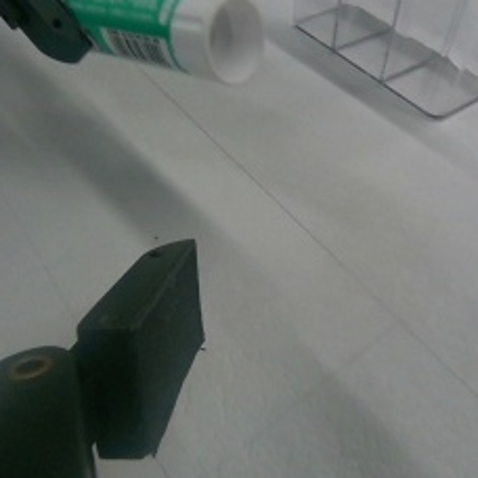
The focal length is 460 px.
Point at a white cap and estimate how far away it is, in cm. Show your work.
Pixel: (216, 24)
Edge pixels: (172, 38), (263, 38)
Span in the image = 263 − 172 = 91 px
Actual span ≈ 2.7 cm
Distance = focal length × actual span ÷ span in the image = 460 × 2.7 ÷ 91 = 13.6 cm
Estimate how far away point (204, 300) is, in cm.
16.9
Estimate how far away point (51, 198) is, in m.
0.192
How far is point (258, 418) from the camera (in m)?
0.145
